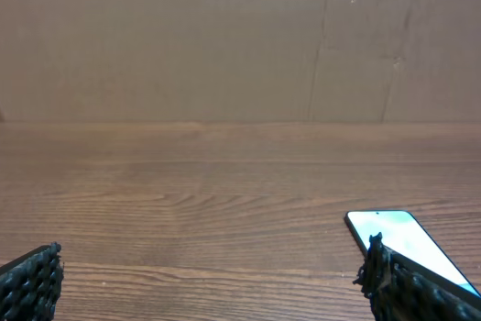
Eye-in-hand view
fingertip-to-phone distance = 31 cm
